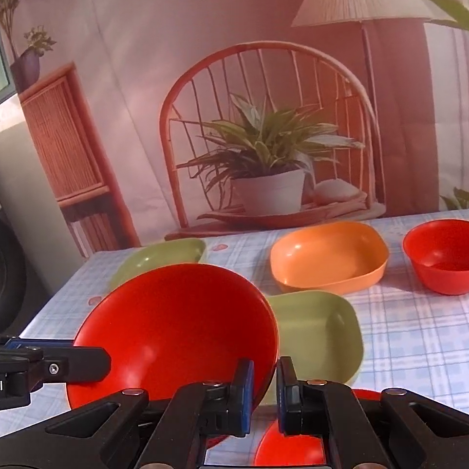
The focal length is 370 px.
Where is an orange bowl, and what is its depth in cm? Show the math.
Pixel: (342, 257)
Endpoints: (271, 269), (388, 250)
Span in the image = √((388 - 271)² + (269 - 250)²) = 119 px
True span ≈ 15.2 cm
Depth = focal length × true span / span in the image = 370 × 15.2 / 119 = 47.3 cm
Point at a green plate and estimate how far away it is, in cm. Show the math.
Pixel: (179, 251)
Endpoints: (113, 274), (204, 243)
Span in the image = √((204 - 113)² + (274 - 243)²) = 96 px
True span ≈ 15.8 cm
Depth = focal length × true span / span in the image = 370 × 15.8 / 96 = 60.9 cm
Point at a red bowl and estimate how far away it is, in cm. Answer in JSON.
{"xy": [452, 255], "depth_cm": 41.4}
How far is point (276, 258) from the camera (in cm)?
48.9
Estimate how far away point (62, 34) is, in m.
0.539
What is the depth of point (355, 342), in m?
0.330
